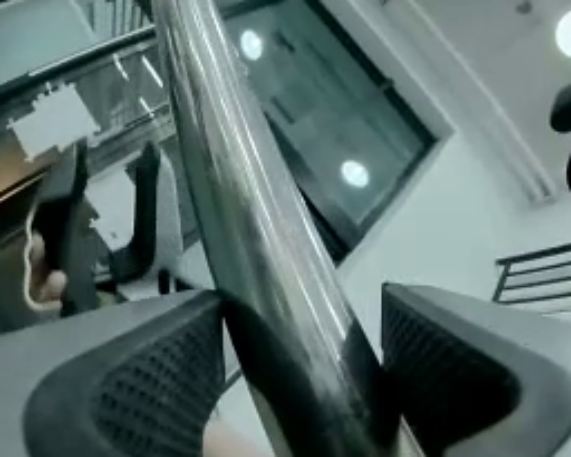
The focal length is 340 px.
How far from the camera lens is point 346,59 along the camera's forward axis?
12.060 feet

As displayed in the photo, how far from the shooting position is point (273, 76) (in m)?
3.216

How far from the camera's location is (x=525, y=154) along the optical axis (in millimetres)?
3512

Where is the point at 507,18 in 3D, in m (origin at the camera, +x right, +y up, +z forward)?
(2.690, 2.349, 3.006)

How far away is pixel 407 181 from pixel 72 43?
3496mm

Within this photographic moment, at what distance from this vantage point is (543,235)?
323.1 cm

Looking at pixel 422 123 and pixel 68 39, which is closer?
pixel 68 39

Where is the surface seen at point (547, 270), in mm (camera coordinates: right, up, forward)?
(2449, -545, 2808)

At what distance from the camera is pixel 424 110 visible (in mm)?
3669

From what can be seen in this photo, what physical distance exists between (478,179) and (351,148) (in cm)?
155.6

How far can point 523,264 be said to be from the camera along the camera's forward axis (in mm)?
3113

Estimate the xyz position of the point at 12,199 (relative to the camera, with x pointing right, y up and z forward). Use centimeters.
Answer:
(-189.5, 8.8, 204.9)

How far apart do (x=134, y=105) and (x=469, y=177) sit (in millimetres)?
3473

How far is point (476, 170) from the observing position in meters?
3.557

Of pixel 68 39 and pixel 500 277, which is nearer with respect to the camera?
pixel 68 39

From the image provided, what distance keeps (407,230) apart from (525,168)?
2110mm

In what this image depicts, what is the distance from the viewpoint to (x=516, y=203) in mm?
3770

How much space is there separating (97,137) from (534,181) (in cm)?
473.3

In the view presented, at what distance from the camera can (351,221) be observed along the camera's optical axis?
10.018 feet

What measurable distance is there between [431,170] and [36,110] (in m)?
3.589
